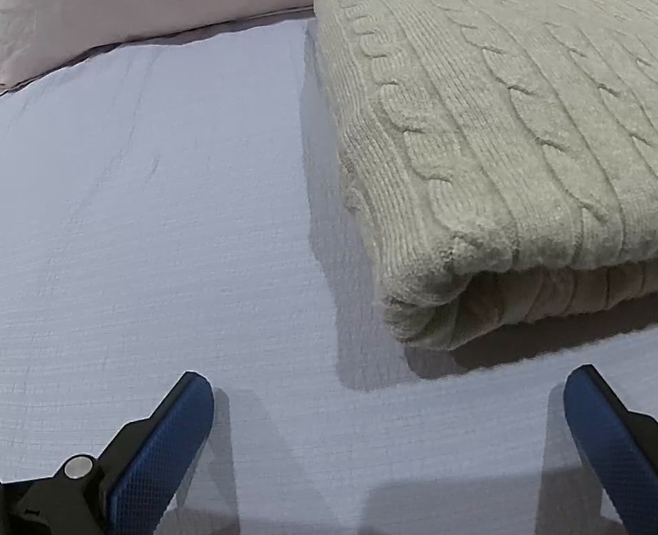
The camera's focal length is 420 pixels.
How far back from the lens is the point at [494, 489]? approximately 94 mm
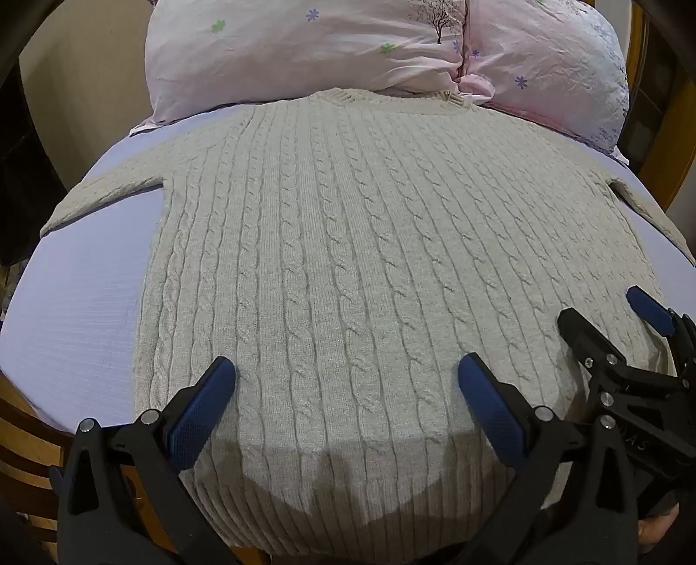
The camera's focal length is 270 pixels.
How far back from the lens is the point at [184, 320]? approximately 120 mm
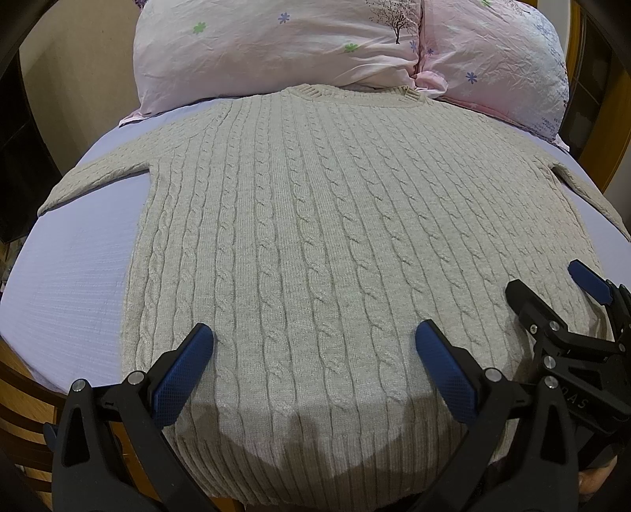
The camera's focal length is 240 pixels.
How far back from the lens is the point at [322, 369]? approximately 105 mm
